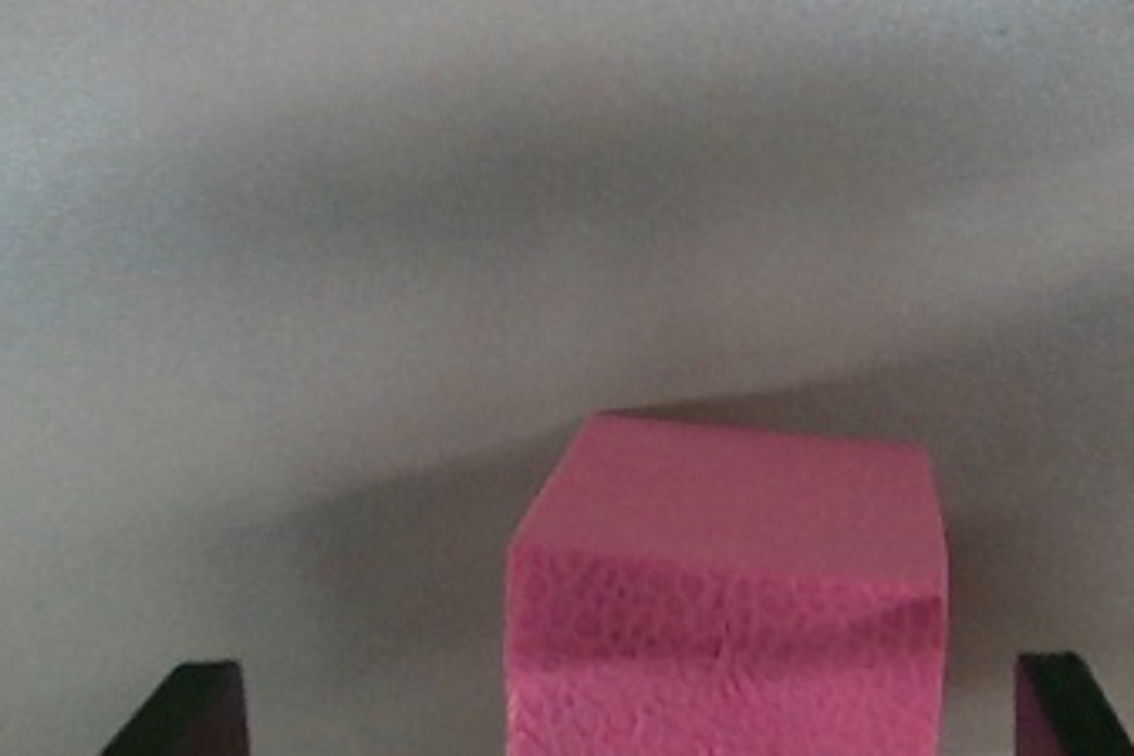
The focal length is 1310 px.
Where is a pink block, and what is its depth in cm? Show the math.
Position in the image: (723, 649)
Edges: (506, 686), (937, 719)
Apparent size = √((937 − 506)² + (719 − 686)²) = 432 px
Real size ≈ 5.6 cm
Depth = focal length × real size / apparent size = 1310 × 5.6 / 432 = 17.0 cm
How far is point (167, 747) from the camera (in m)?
0.127
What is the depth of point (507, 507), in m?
0.231
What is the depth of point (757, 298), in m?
0.221
